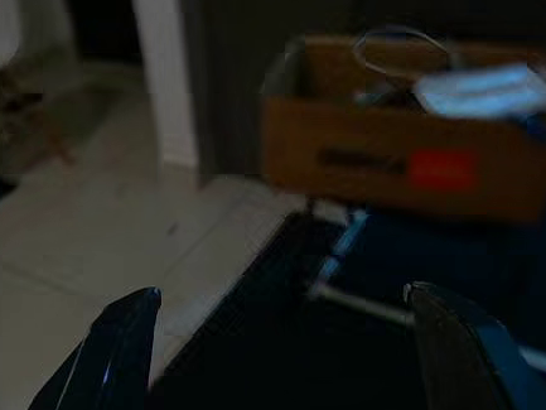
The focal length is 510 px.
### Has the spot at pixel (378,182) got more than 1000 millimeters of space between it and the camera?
nope

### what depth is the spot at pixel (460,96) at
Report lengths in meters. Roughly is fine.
around 0.79 meters

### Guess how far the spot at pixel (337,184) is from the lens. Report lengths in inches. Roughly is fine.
around 33 inches

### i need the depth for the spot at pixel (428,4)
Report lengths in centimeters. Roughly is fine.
around 100 centimeters

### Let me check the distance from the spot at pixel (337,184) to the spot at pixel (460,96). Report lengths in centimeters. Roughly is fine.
around 22 centimeters

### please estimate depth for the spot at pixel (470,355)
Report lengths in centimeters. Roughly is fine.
around 8 centimeters

